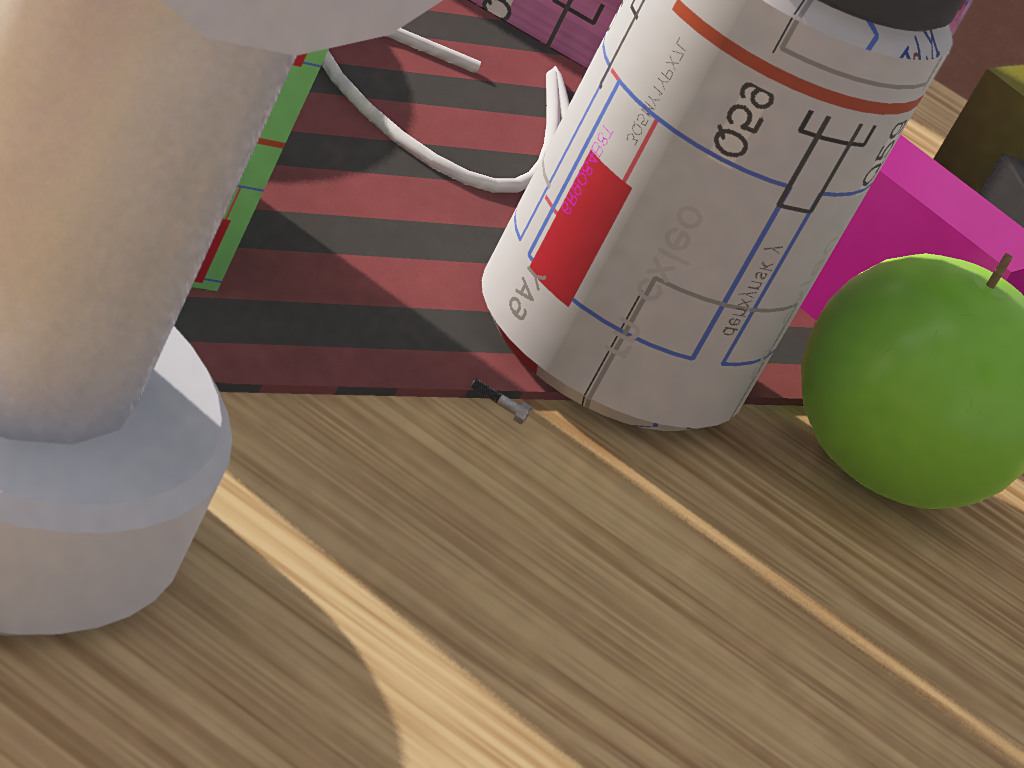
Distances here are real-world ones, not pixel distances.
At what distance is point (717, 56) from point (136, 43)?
8.41 inches

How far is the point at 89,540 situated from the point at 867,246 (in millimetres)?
348

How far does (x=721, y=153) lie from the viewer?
70.0cm

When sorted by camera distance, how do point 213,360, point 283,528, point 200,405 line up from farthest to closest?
point 213,360
point 283,528
point 200,405

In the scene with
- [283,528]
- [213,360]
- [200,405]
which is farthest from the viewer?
[213,360]

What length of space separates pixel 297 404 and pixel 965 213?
243mm

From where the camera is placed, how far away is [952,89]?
3281mm

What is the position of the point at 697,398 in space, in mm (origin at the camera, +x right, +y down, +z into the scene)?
(49, 4, 741)

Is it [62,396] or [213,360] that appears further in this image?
[213,360]

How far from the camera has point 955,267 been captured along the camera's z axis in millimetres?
765

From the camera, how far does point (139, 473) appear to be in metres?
0.570

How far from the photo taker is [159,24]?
514mm

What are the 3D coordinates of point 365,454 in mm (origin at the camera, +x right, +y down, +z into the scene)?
(-36, 17, 683)

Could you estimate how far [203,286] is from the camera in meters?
0.706

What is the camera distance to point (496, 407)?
2.394 ft

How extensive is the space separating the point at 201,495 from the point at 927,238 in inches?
12.42

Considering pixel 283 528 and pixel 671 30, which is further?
pixel 671 30

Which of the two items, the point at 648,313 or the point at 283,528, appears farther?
the point at 648,313

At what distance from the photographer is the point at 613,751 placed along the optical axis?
24.66 inches

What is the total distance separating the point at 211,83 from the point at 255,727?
0.137 m

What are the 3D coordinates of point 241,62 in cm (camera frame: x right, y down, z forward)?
(-5.1, -6.0, 52.5)

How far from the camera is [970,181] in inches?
37.60
